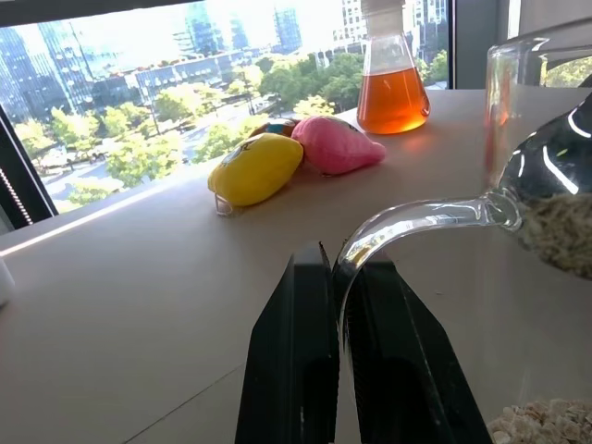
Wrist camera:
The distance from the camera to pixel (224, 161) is 371 millimeters.
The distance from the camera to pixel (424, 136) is 465 millimeters.
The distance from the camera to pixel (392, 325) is 66 millimeters.
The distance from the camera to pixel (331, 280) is 76 millimeters.
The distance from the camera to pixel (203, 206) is 389 millimeters.
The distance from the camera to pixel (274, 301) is 74 millimeters.
